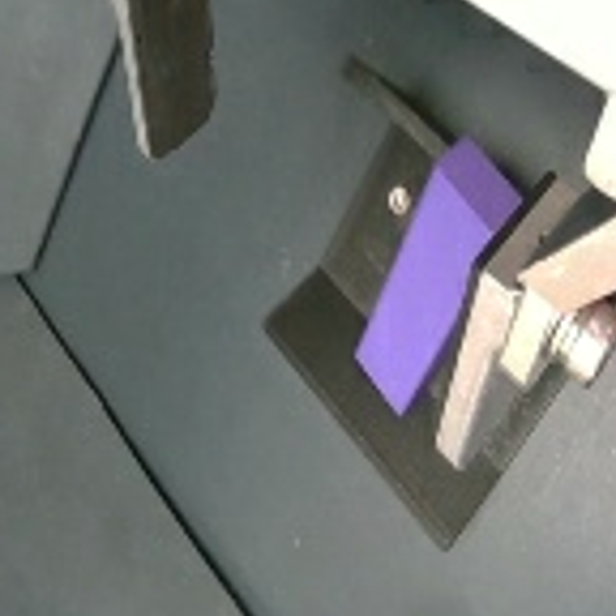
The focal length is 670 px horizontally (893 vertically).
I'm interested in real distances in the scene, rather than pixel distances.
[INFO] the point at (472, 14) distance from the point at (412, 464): 0.16 meters
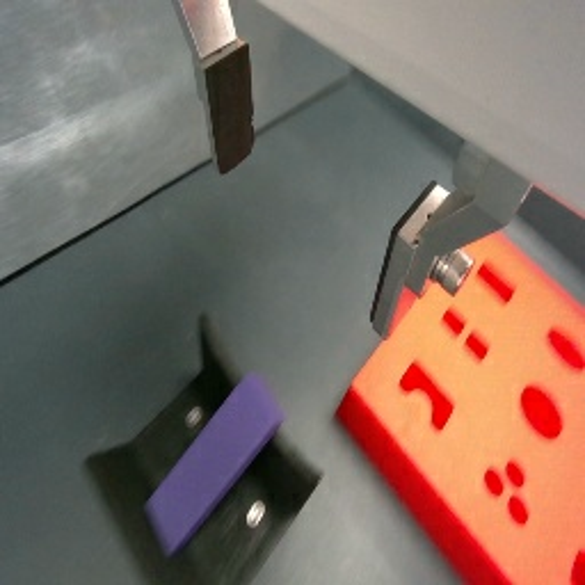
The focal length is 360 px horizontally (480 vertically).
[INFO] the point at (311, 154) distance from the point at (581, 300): 0.36 meters
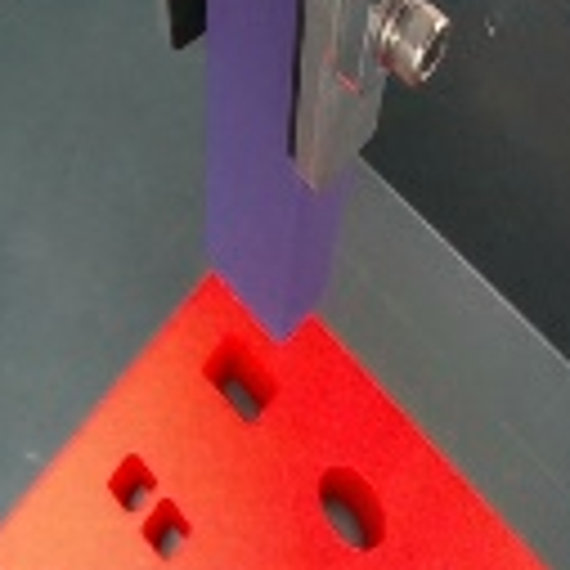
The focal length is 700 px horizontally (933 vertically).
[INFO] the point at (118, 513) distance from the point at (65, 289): 0.14 meters
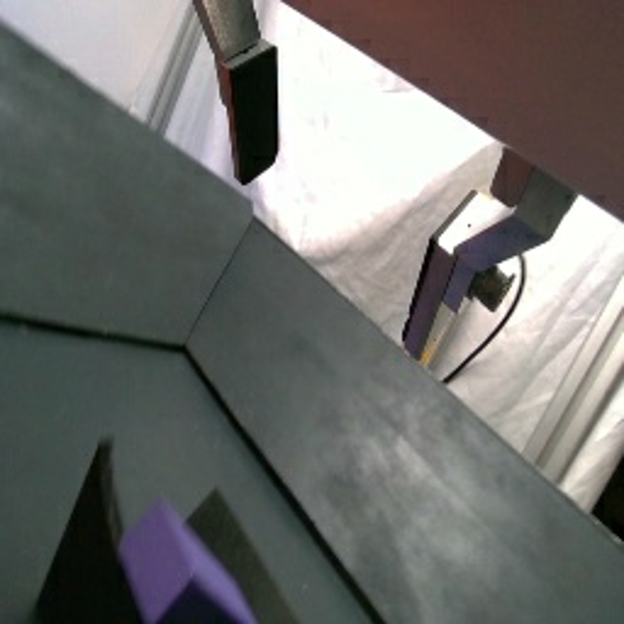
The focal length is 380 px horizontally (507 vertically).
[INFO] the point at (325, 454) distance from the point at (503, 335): 0.29 meters
